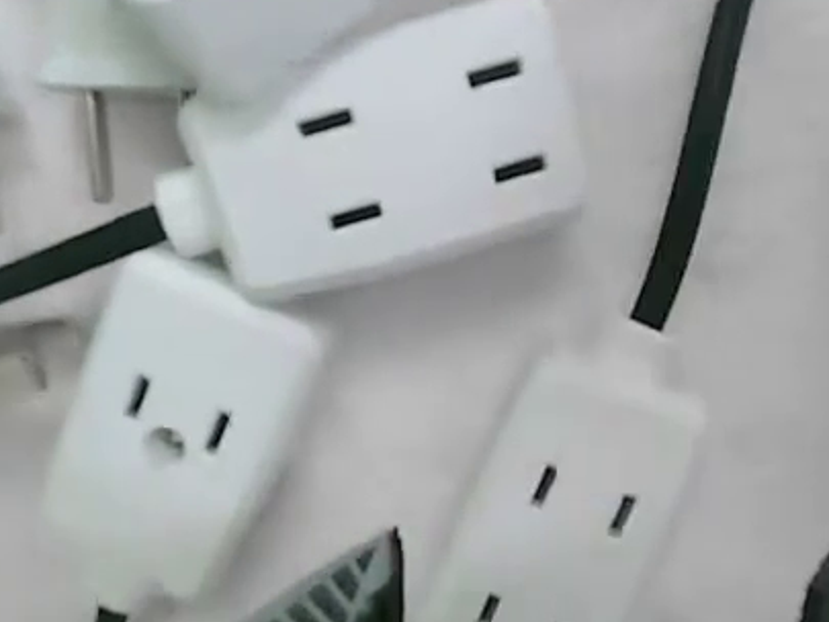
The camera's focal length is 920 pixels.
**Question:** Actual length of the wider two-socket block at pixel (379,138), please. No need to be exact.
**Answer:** Best guess, 5 centimetres.

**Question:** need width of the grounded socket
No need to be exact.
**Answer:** Around 3 centimetres, I'd say.

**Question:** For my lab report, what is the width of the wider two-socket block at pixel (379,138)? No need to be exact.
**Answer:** Probably around 3 centimetres.

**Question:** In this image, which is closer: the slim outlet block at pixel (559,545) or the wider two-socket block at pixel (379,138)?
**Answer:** The wider two-socket block, it seems.

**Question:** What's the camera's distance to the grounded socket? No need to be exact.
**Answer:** Looks like 14 centimetres.

